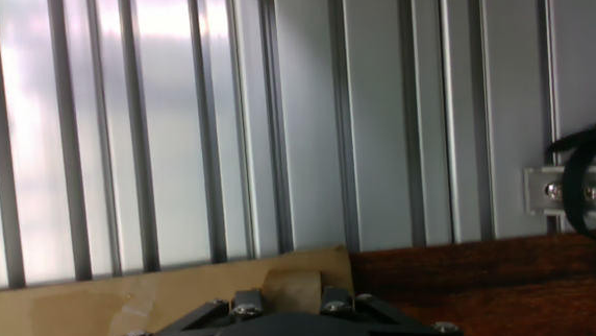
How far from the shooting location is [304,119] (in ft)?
0.899

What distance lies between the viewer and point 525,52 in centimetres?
27.3

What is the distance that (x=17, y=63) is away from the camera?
270mm

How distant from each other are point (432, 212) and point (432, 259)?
2.7cm

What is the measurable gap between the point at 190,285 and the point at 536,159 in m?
0.214

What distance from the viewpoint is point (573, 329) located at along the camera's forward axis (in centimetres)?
28.0

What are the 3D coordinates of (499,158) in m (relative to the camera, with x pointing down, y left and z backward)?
(-0.006, -0.118, -0.277)

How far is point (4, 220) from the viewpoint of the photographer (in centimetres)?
27.5

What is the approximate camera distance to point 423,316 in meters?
0.278

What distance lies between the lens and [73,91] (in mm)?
271

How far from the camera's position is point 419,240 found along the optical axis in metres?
0.279

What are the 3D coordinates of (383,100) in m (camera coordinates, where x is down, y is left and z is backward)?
(-0.039, -0.050, -0.274)

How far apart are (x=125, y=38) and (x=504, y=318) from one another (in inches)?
10.81

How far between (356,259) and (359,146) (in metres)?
0.066

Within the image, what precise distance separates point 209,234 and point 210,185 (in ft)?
0.095

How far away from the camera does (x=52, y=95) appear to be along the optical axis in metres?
0.271

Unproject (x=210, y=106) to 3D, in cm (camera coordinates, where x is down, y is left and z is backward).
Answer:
(-3.5, 5.0, -27.3)

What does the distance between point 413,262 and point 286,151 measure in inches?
3.89
